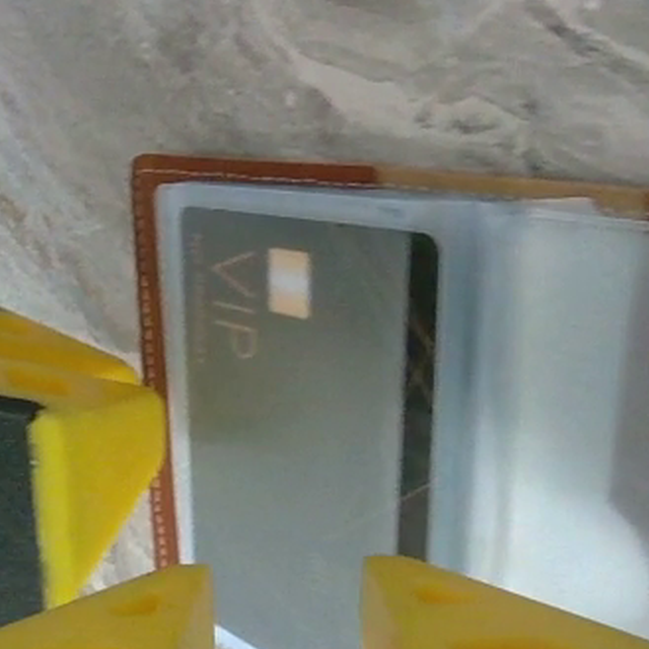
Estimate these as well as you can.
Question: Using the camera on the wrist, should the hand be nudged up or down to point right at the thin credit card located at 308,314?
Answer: Up

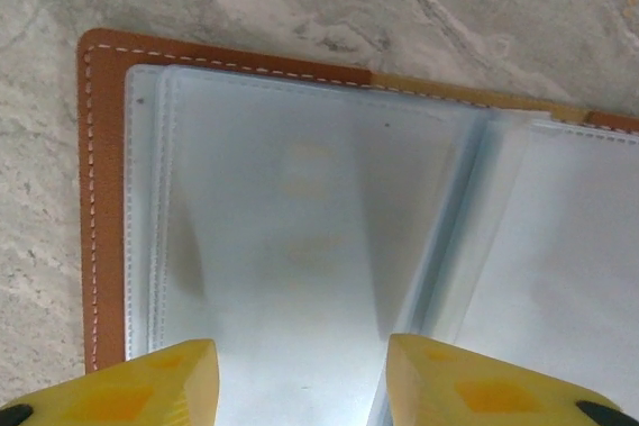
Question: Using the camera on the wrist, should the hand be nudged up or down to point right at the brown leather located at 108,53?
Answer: Up

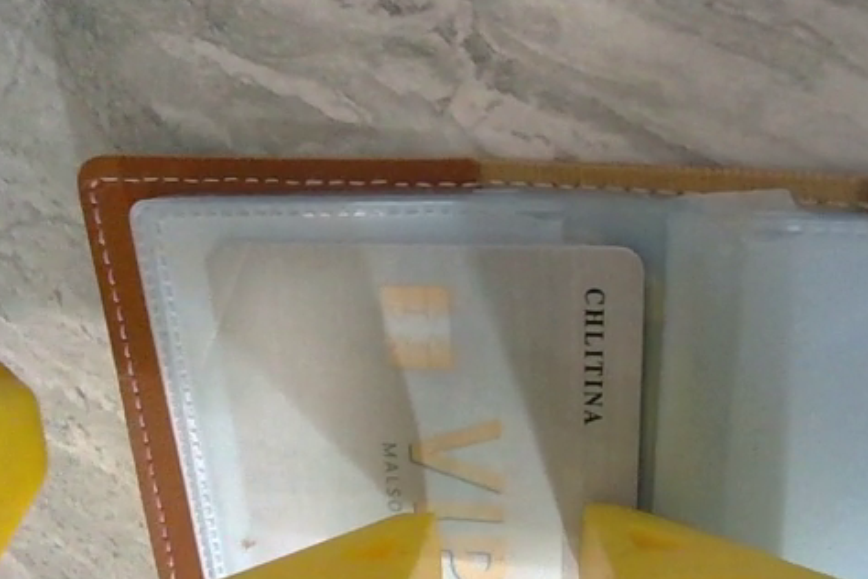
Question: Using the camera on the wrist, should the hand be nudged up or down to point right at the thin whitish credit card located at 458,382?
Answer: Up

